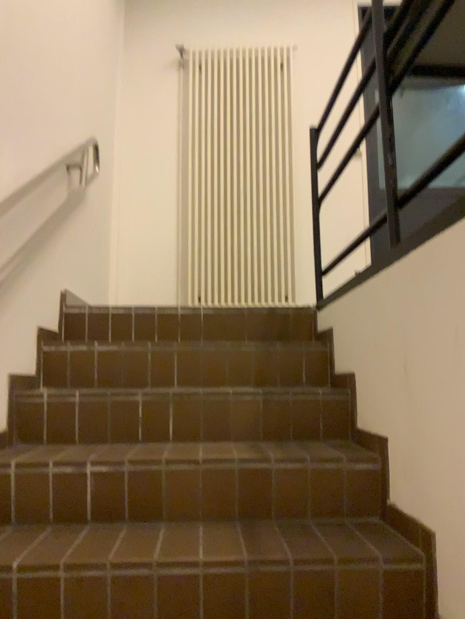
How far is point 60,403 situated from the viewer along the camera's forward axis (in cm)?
175

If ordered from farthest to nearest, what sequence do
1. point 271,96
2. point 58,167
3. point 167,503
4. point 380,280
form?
point 271,96 → point 58,167 → point 380,280 → point 167,503

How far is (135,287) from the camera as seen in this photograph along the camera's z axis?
11.7 feet

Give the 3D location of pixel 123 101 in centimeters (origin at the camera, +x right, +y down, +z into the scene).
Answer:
(-80, -149, 380)

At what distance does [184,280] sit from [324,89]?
1.71m

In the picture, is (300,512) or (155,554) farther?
(300,512)

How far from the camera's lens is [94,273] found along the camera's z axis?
309 cm

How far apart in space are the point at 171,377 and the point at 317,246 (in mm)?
964

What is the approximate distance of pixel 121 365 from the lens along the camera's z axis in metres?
2.04

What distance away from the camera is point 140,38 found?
12.6 feet

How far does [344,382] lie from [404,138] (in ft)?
8.61

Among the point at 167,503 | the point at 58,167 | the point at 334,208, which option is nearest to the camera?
the point at 167,503

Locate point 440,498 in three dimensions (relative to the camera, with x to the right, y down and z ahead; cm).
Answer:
(47, 44, 114)

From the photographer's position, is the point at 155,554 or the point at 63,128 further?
the point at 63,128

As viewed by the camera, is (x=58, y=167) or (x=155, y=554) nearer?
(x=155, y=554)

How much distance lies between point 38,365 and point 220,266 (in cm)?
177

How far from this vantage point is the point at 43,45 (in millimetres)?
2088

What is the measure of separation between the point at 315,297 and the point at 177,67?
7.67 feet

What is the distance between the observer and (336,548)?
1204 mm

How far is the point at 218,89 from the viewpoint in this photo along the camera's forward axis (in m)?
3.72

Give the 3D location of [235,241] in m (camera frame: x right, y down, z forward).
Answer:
(0.02, -0.42, 3.55)

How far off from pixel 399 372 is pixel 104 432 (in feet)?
3.15

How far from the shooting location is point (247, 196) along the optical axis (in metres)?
3.58
